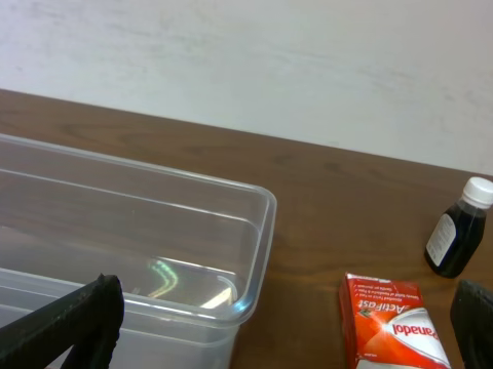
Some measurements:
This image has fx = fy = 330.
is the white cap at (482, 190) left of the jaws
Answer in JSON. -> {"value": false}
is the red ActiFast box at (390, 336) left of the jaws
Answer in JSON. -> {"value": false}
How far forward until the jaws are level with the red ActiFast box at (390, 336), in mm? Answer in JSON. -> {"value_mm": 106}
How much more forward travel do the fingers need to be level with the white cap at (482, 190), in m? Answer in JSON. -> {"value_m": 0.224}
